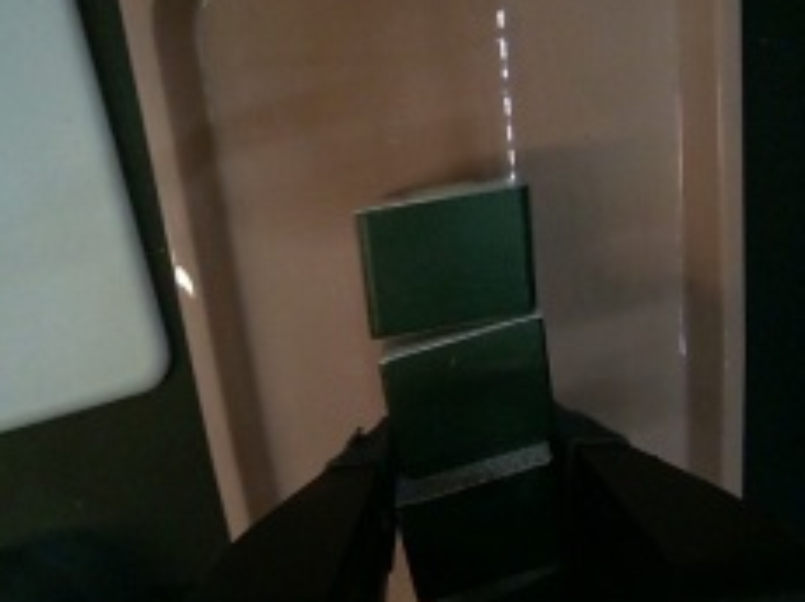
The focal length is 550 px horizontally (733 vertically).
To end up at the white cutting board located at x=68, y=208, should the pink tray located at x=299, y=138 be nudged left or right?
left
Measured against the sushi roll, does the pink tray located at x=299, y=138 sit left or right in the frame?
left
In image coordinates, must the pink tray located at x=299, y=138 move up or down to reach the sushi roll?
down
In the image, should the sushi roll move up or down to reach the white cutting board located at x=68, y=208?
up
